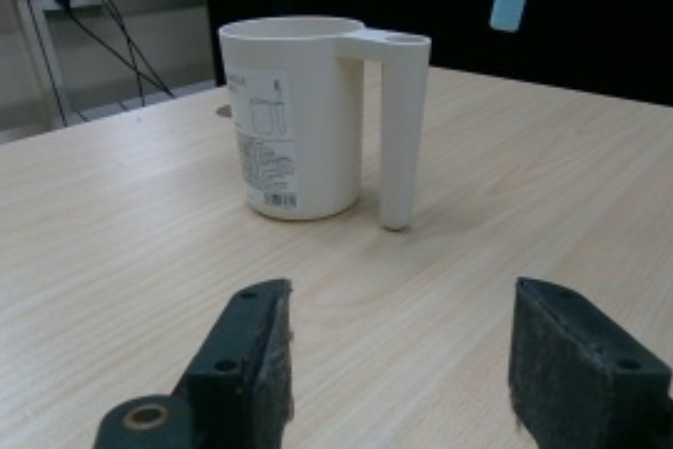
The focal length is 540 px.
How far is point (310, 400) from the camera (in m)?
0.20
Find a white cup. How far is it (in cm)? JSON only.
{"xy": [295, 58], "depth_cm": 25.6}
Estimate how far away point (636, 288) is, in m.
0.26
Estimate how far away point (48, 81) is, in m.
1.46
